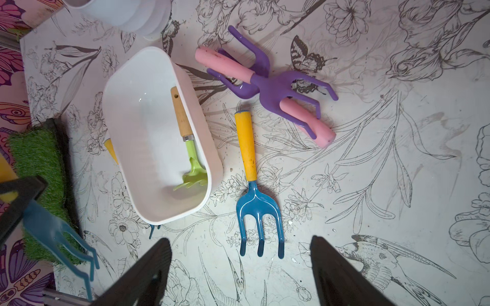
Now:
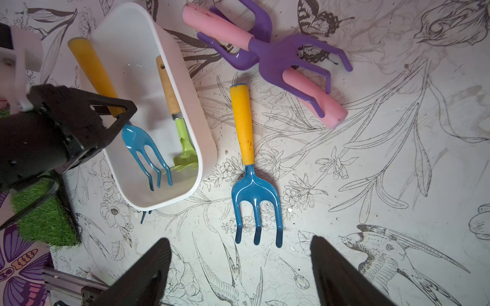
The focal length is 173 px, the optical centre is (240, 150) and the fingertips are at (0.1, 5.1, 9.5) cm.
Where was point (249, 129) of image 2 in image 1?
[252, 149]
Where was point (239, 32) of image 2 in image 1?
[242, 69]
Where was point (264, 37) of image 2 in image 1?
[263, 72]
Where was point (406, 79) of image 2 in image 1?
[382, 107]
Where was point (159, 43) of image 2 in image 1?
[175, 77]
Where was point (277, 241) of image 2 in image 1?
[279, 253]
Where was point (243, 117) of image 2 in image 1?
[246, 138]
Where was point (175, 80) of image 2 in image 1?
[189, 108]
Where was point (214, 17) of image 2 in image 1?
[222, 57]
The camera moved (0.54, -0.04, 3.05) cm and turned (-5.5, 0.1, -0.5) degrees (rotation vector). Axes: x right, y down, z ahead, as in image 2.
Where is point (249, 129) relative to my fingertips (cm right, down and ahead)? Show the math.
In image 1: (252, 149)
Lens distortion: small
Corrected for the turn = (252, 149) rotated by (5.5, -0.1, 0.5) degrees = (252, 132)
Parallax in x = 252 - 249 = 3 px, too small to triangulate
Depth ≈ 23.2 cm
Right of the camera ≈ 1.2 cm
Down from the camera ≈ -2.5 cm
From the fingertips = (right, down, depth) - fingertips = (1.2, -2.5, 23.2) - (0.1, 5.1, 9.5) = (1.1, -7.6, 13.7) cm
Would closing now pinch that exact spot? no
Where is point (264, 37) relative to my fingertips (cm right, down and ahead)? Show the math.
In image 1: (263, 72)
Lens distortion: small
Corrected for the turn = (263, 72) rotated by (5.5, -0.1, 0.5) degrees = (265, 51)
Parallax in y = 51 - 37 = 14 px
Pixels from centre = 51 - 150 = -99 px
Depth = (focal length * move down - pixels from centre * move ahead) / parallax = (173 * (-0.04) - (-99) * 3.05) / 14 = (-6.92 - (-301.95)) / 14 = 295.03 / 14 = 21.1 cm
Right of the camera ≈ 2.9 cm
Down from the camera ≈ -12.9 cm
From the fingertips = (right, down, depth) - fingertips = (2.9, -12.9, 21.1) - (0.1, 5.1, 9.5) = (2.8, -18.0, 11.6) cm
Would closing now pinch that exact spot? no
